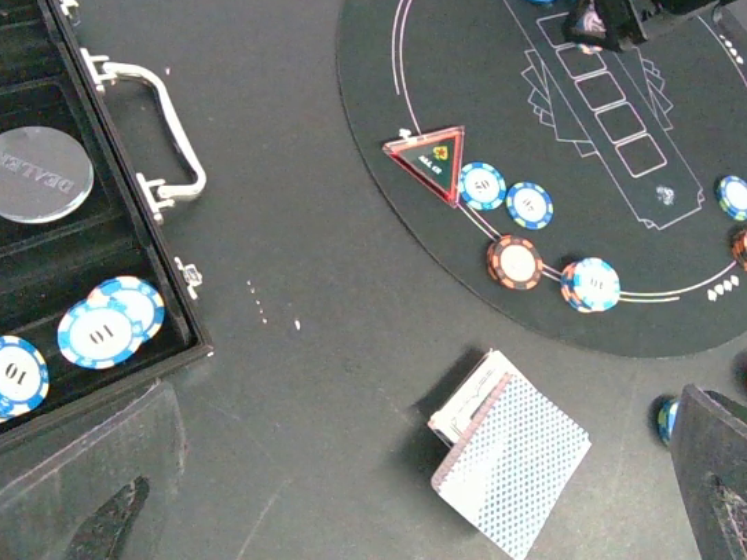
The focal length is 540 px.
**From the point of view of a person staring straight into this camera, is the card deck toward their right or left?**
left

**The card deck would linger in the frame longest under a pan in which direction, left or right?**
right

